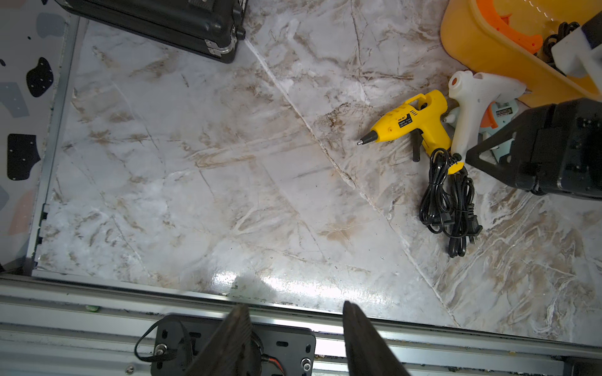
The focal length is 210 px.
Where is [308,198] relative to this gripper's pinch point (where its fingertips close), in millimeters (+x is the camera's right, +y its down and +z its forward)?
(15, -47, 195)

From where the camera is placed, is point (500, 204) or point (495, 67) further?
point (500, 204)

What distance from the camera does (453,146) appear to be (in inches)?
11.13

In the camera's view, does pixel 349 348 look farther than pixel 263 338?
No

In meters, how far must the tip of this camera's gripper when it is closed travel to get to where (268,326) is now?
0.22

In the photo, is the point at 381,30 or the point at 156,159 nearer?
the point at 156,159

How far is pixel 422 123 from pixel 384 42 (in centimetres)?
12.6

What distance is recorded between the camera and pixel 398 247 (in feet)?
1.00

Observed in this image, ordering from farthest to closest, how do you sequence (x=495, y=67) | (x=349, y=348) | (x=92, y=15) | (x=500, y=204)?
(x=500, y=204) > (x=495, y=67) > (x=92, y=15) > (x=349, y=348)

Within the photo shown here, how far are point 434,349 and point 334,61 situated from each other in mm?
415

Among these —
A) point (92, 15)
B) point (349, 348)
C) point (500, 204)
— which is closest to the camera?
point (349, 348)

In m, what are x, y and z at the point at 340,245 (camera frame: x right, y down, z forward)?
(0.059, 0.065, 0.294)

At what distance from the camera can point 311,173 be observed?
0.956 ft

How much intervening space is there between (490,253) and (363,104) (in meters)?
0.29

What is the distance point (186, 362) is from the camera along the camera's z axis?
0.823 feet

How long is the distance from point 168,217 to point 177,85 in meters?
0.16

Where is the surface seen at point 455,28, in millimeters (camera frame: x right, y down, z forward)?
(210, -210, 281)

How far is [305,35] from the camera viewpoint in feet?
0.96

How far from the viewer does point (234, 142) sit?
0.920ft

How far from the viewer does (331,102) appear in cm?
29.6

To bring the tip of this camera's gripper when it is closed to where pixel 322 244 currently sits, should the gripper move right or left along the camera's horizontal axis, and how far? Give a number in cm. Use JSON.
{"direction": "right", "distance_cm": 3.4}

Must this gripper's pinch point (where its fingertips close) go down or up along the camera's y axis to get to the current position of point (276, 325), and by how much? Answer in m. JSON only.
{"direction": "down", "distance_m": 0.112}

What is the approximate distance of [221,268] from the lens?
0.908 feet

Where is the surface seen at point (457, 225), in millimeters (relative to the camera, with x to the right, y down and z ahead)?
(227, 39, 298)

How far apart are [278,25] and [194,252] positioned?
0.31m

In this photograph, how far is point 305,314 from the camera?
0.29 metres

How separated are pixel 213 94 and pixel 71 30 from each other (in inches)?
7.32
